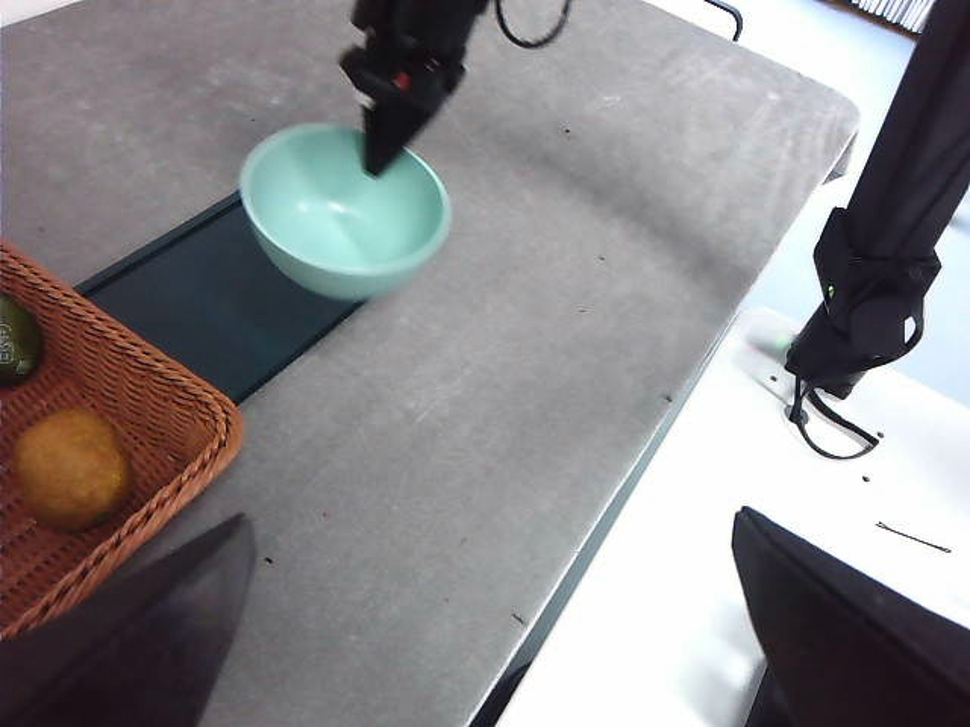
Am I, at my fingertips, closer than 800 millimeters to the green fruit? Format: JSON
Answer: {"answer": true}
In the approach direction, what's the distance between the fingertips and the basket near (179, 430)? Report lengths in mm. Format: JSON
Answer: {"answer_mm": 290}
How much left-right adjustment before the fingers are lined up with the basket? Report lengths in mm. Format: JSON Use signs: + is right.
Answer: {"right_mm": -202}
